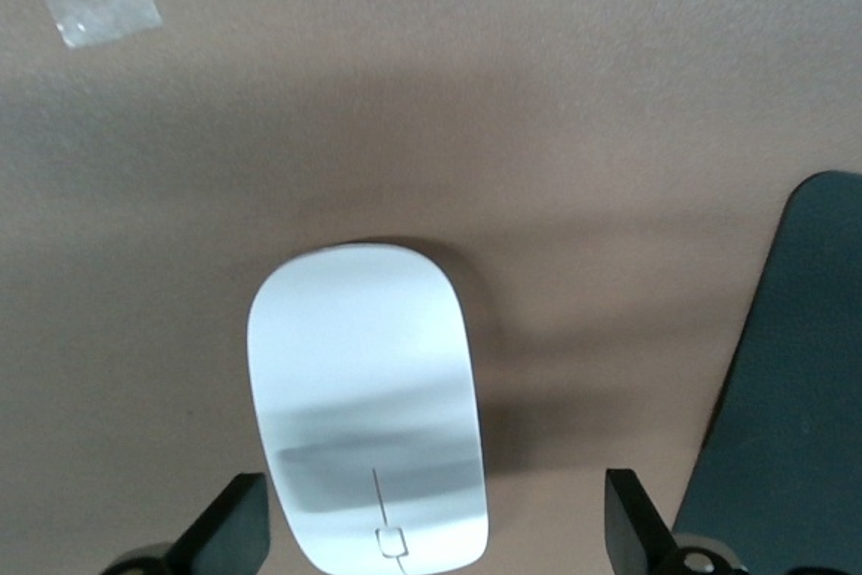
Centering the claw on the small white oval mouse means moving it 18 millimeters to the left and 25 millimeters up.
